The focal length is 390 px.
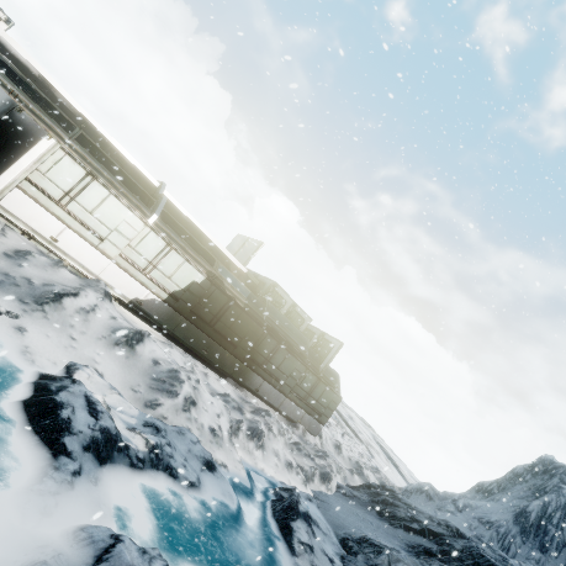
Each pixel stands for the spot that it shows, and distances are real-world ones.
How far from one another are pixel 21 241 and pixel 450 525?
65.1 ft

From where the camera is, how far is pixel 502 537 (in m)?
26.6

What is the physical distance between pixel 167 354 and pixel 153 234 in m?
4.48

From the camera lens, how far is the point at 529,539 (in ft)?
86.0

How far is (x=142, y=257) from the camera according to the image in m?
14.7

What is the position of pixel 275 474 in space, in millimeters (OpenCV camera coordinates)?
(-213, 6277, 13594)

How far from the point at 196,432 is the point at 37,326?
455 cm

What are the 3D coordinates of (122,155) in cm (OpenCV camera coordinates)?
(-654, -525, 1611)

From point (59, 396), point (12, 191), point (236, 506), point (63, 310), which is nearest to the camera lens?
point (59, 396)

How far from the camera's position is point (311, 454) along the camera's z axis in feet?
59.2

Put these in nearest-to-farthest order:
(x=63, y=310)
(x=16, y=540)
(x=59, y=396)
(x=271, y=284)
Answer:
(x=16, y=540) < (x=59, y=396) < (x=63, y=310) < (x=271, y=284)

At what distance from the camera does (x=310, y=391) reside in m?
21.0

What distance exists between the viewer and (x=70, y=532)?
15.3 feet

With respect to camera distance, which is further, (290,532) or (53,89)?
(53,89)

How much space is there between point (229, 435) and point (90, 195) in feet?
29.4

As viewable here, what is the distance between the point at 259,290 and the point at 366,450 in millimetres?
26202

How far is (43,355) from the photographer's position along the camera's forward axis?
26.9 feet

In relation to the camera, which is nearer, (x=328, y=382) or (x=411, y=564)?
(x=411, y=564)

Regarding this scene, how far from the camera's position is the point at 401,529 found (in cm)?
1563

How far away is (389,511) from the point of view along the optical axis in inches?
664

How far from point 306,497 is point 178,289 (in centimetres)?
880

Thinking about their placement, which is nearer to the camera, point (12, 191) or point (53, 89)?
point (12, 191)

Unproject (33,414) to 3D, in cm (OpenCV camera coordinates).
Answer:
(-352, 184, 589)
